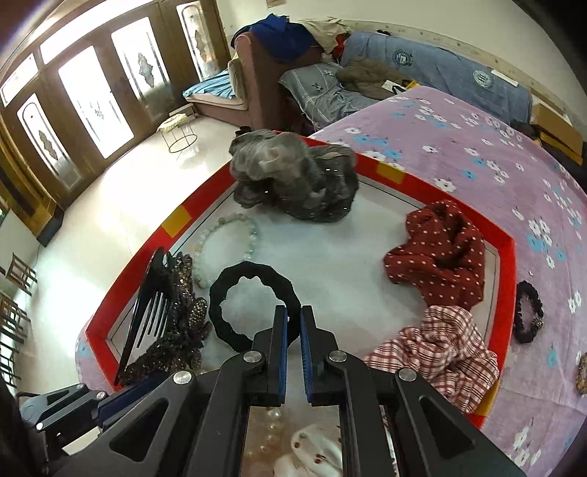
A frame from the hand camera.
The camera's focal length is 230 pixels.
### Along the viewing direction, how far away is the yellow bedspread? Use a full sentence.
I can't find the yellow bedspread in this picture.

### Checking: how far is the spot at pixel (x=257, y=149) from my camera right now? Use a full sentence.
The spot at pixel (x=257, y=149) appears at a camera distance of 129 mm.

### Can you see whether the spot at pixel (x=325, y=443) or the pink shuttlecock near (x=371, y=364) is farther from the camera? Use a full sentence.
I don't see a pink shuttlecock.

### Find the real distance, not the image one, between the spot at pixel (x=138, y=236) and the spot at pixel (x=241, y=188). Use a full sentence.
The spot at pixel (x=138, y=236) and the spot at pixel (x=241, y=188) are 1637 mm apart.

